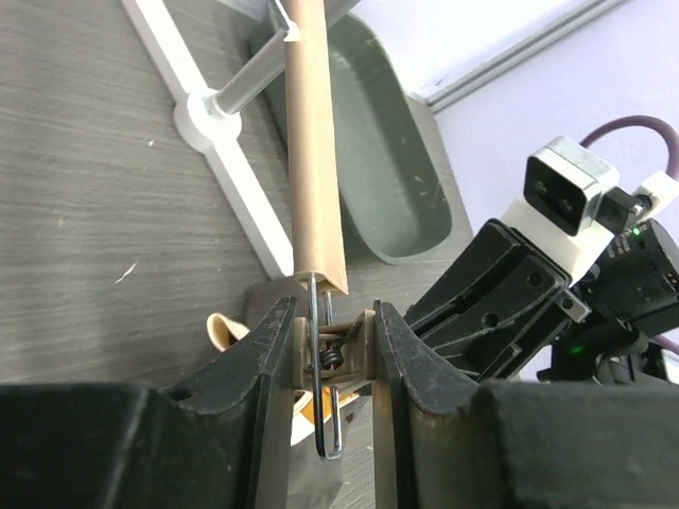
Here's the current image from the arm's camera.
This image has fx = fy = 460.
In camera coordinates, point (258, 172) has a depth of 48.6 centimeters.
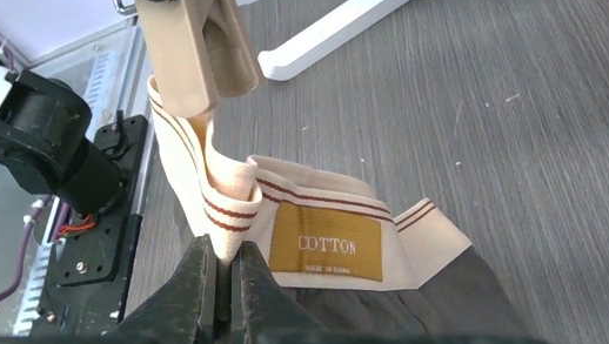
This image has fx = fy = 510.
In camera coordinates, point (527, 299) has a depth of 32.3 centimeters.
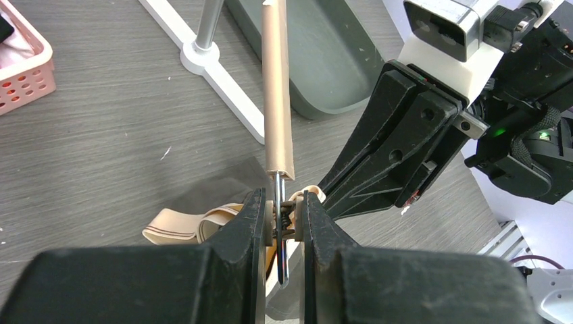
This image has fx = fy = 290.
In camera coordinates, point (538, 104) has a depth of 22.2 centimeters.
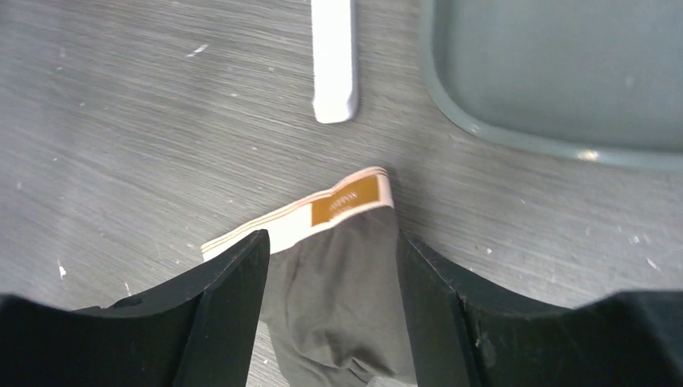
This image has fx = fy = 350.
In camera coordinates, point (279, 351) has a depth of 29.7 centimeters.
